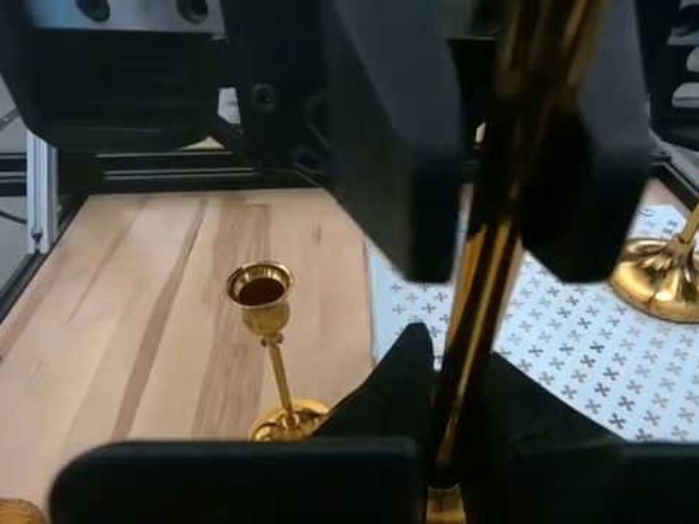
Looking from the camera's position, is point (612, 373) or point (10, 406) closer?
point (612, 373)

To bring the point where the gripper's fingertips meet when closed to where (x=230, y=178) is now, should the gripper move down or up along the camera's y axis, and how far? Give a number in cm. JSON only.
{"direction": "up", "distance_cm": 12.1}

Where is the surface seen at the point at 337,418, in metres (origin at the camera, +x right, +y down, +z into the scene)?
(-0.002, 0.021, 0.064)

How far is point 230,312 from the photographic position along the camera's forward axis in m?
0.44

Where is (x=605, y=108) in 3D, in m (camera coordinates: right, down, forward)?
(0.026, -0.015, 0.045)

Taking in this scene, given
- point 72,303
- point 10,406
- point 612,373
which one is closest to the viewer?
point 612,373

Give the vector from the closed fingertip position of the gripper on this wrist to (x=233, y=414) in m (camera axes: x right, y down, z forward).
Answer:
(-0.106, 0.094, 0.252)

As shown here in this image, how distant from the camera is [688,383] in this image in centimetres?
20.3

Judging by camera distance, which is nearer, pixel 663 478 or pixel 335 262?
pixel 663 478

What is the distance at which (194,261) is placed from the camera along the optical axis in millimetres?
496

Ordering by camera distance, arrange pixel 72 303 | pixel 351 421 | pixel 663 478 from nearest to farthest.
pixel 663 478, pixel 351 421, pixel 72 303

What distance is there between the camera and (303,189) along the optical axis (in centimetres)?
59.4

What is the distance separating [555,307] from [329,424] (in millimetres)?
212

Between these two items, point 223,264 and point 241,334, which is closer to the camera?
point 241,334

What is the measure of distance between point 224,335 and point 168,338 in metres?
0.05

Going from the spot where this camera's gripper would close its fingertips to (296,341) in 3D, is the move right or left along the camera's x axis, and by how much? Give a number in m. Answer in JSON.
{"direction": "left", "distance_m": 0.065}

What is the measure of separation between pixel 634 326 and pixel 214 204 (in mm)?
469

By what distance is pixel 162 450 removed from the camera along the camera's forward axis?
3.6cm

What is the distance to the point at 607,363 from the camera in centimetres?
21.5

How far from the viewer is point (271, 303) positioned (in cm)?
22.4

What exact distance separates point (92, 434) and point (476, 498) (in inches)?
14.09

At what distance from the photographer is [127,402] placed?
0.37 m

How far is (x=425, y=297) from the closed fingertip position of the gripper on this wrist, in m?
0.15

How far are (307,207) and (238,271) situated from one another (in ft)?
1.08

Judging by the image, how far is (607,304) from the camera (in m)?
0.24

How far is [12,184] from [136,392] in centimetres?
37.0

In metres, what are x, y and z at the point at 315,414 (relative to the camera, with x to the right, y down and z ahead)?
(-0.024, 0.111, 0.347)
